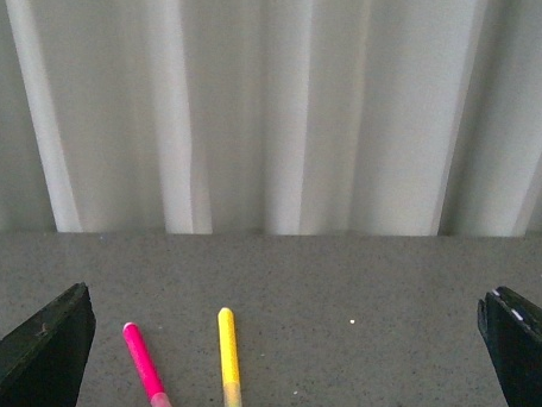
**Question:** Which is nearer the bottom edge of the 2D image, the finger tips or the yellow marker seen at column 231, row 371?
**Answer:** the yellow marker seen at column 231, row 371

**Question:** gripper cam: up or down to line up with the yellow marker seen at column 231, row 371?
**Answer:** down

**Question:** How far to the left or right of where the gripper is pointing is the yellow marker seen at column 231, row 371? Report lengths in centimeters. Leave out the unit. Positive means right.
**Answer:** -1.7

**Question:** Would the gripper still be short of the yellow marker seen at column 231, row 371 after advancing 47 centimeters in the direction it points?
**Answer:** no

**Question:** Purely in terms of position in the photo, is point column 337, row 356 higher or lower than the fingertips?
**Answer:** lower

